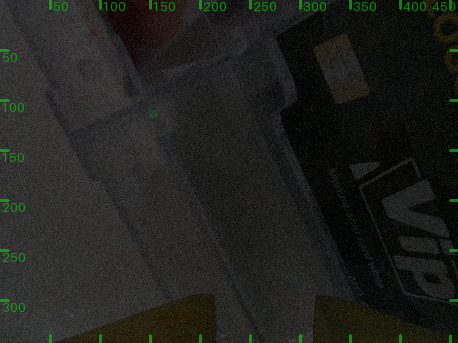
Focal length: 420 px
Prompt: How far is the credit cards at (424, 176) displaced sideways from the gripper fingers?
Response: Right 0.025 m.

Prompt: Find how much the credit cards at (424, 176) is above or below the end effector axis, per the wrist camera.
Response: Up 0.040 m.

